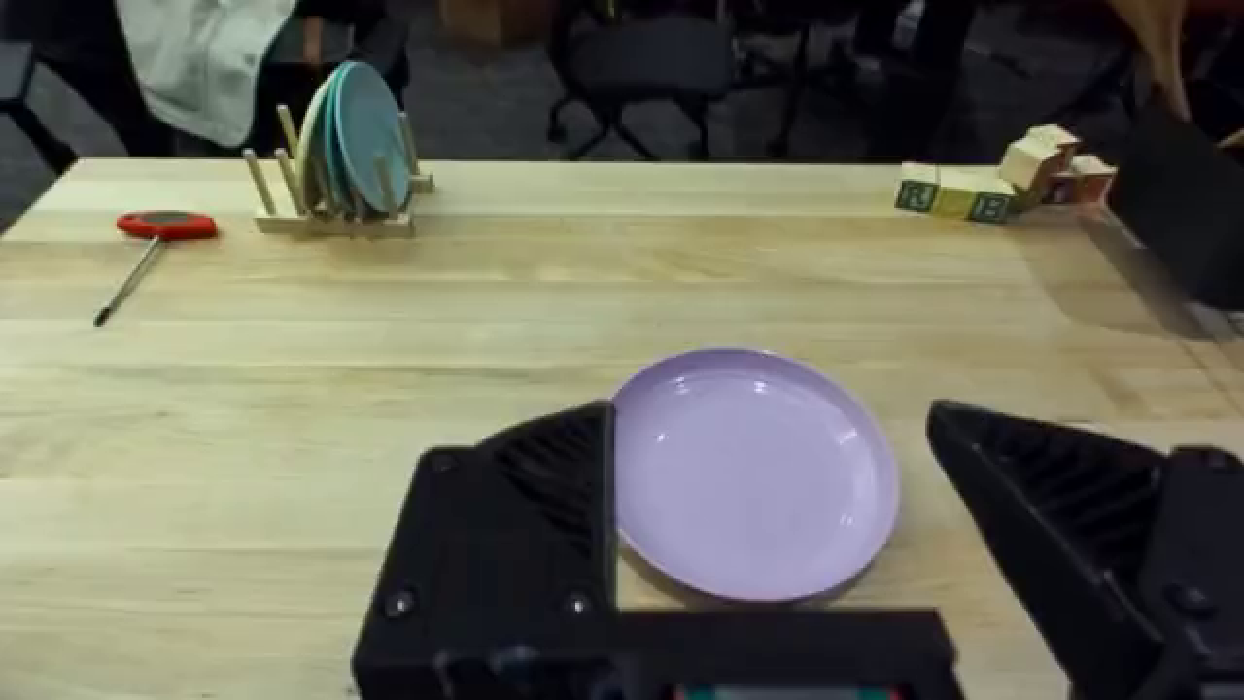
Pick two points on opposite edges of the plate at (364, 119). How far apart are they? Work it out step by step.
True size ~ 11.7 cm
Opposite edges: (357, 62), (383, 211)
Apparent size = sqrt((383 - 357)**2 + (211 - 62)**2) = 151 px
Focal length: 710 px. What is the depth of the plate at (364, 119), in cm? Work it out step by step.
Depth = focal length * true size / apparent size = 710 * 11.7 / 151 = 55.0 cm
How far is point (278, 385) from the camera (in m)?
0.476
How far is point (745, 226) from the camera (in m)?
0.608
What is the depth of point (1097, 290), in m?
0.553
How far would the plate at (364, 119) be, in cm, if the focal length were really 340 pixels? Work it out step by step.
Depth = focal length * true size / apparent size = 340 * 11.7 / 151 = 26.3 cm
